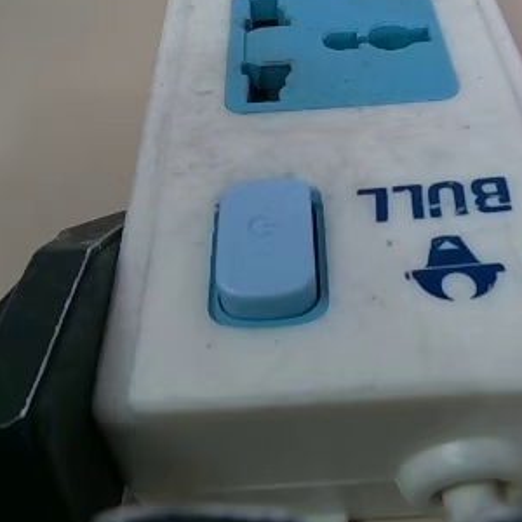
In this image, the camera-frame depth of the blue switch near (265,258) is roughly 0.07 m.
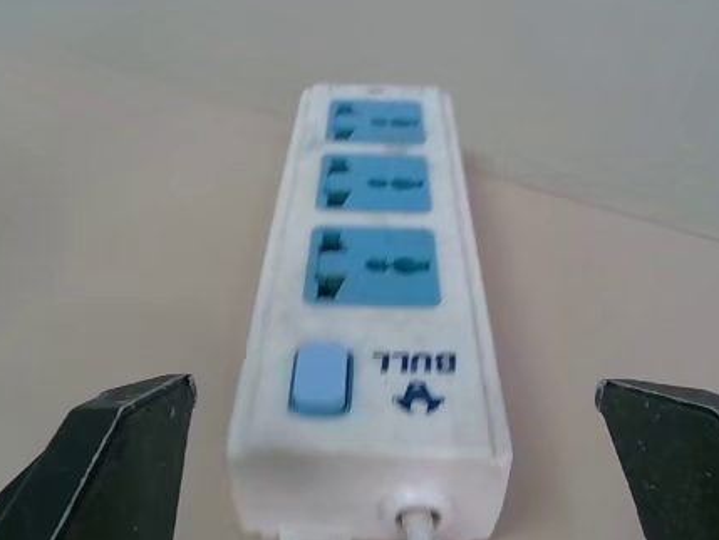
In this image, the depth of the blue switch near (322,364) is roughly 0.15 m.
